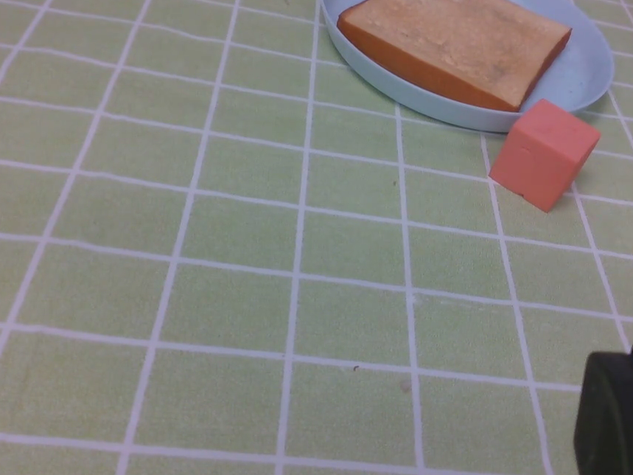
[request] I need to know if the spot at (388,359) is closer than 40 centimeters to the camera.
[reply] yep
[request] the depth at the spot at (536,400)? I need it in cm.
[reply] 24.5 centimeters
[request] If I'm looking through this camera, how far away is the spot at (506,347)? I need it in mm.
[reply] 260 millimeters
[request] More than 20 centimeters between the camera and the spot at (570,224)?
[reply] yep
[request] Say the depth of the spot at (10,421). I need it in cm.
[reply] 20.7 centimeters
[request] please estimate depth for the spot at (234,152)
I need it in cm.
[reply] 30.8 centimeters
